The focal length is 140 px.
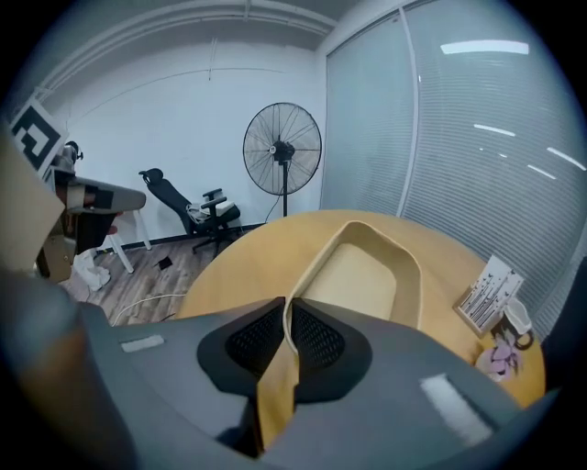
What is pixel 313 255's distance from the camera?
32.4 centimetres

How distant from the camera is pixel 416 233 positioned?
43.6 centimetres

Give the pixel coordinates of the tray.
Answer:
[367, 276]

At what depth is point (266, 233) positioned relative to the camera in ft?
1.364

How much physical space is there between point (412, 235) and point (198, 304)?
2.134 feet

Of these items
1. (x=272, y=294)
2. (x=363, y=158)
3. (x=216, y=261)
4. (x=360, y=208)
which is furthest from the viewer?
(x=360, y=208)

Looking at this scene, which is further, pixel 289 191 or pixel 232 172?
pixel 232 172

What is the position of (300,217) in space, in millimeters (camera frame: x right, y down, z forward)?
(29, -63, 545)

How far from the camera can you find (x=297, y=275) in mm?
265

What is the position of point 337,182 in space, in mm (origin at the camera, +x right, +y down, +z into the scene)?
(471, -544, 1400)

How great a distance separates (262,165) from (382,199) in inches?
40.23

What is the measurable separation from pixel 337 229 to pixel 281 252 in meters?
0.224

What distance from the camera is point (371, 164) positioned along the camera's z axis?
3.140ft

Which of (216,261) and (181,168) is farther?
(181,168)

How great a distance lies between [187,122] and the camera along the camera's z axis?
3.438 ft

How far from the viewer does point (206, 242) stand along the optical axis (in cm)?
142.2

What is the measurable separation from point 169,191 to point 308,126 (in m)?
1.376

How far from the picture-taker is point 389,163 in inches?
32.06
